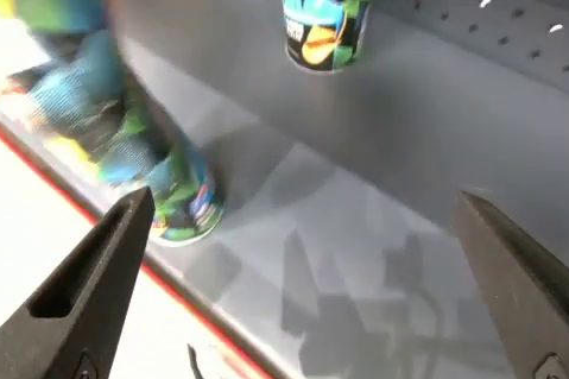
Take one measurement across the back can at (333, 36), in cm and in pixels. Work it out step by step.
Physical span ≈ 6.1 cm
Edge pixels: (286, 36), (361, 36)
Apparent span = 361 - 286 = 75 px
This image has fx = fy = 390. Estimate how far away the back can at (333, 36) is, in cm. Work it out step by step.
Distance = focal length × physical span / apparent span = 390 × 6.1 / 75 = 31.7 cm
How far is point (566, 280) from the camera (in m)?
0.08
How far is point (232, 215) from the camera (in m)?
0.30
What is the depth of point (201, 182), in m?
0.27
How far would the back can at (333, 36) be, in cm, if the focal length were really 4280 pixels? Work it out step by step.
Distance = focal length × physical span / apparent span = 4280 × 6.1 / 75 = 348.1 cm
